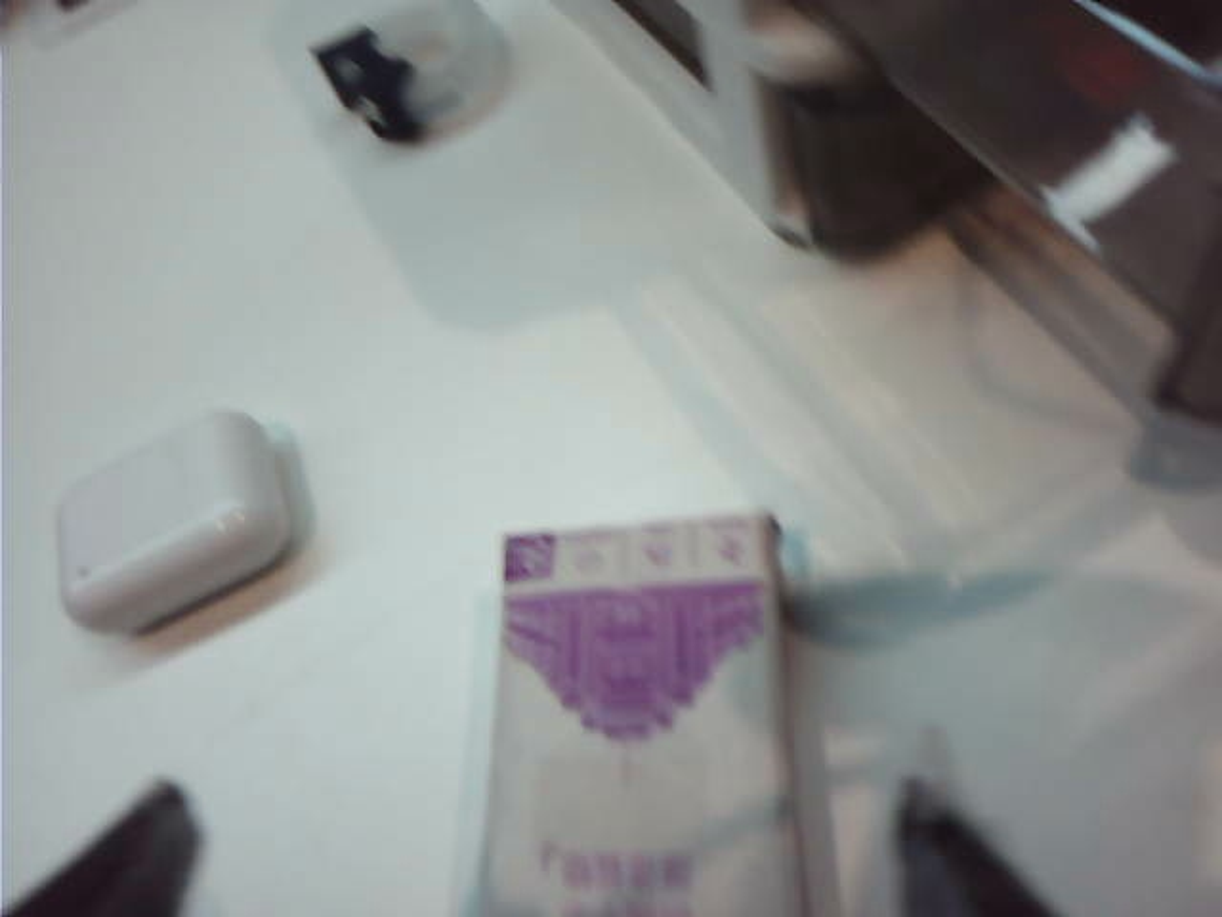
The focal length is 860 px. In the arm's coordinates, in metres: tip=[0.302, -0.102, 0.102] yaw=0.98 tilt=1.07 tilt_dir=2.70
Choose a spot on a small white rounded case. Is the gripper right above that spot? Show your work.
Small white rounded case: pixel (178, 518)
Where the gripper would land: (646, 862)
Gap right in the image: about -0.111 m
Gap up in the image: about 0.074 m
Image right, in the arm's axes = (cos(yaw), sin(yaw)) = (cos(0.98), sin(0.98)) = (0.557, 0.830)
Image up, in the arm's axes = (-sin(yaw), cos(yaw)) = (-0.830, 0.557)
Move = gap right * image right + gap up * image up = -0.111 * (0.557, 0.830) + 0.074 * (-0.830, 0.557) = (-0.123, -0.051) m
New position = tip + move = (0.302, -0.102) + (-0.123, -0.051) = (0.179, -0.153) m
Distance to move = sqrt((-0.123)^2 + (-0.051)^2) = 0.133 m
Lined up (within 0.02 m)? 0.133 >= 0.02, so no
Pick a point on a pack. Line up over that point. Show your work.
Pack: pixel (648, 747)
Where the gripper would land: (646, 862)
Gap right in the image: about 0.001 m
Gap up in the image: about 0.017 m
Image right, in the arm's axes = (cos(yaw), sin(yaw)) = (cos(0.98), sin(0.98)) = (0.557, 0.830)
Image up, in the arm's axes = (-sin(yaw), cos(yaw)) = (-0.830, 0.557)
Move = gap right * image right + gap up * image up = 0.001 * (0.557, 0.830) + 0.017 * (-0.830, 0.557) = (-0.014, 0.010) m
New position = tip + move = (0.302, -0.102) + (-0.014, 0.010) = (0.288, -0.092) m
Distance to move = sqrt((-0.014)^2 + 0.010^2) = 0.017 m
Lined up to begin with (within 0.02 m)? 0.017 < 0.02, so yes
